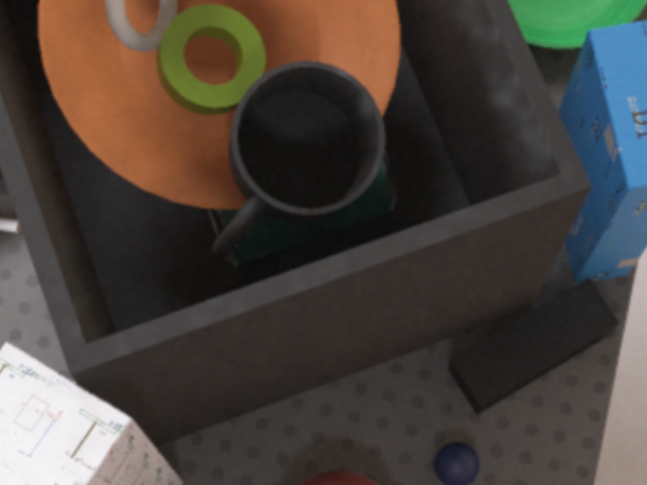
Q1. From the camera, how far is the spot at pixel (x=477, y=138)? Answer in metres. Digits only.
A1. 0.795

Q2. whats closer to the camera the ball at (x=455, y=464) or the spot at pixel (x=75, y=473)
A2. spot at pixel (x=75, y=473)

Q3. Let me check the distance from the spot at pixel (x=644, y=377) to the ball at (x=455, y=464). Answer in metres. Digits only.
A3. 0.722

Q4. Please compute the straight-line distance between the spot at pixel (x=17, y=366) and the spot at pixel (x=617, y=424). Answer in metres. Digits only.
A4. 0.947

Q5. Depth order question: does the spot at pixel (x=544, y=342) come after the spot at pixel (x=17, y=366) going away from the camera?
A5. Yes.

